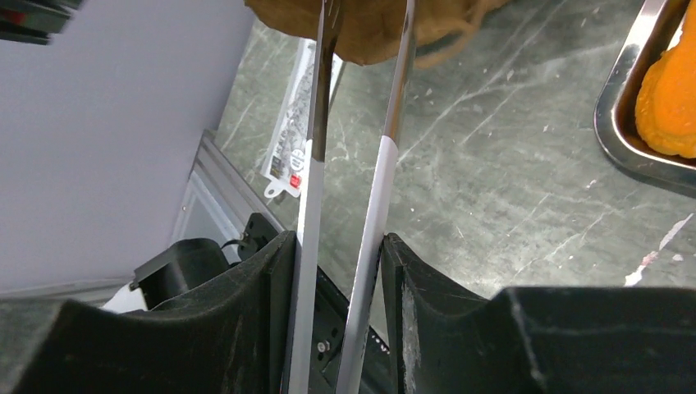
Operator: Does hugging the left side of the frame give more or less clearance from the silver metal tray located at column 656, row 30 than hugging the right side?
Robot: more
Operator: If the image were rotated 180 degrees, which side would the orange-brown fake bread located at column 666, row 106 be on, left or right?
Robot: left
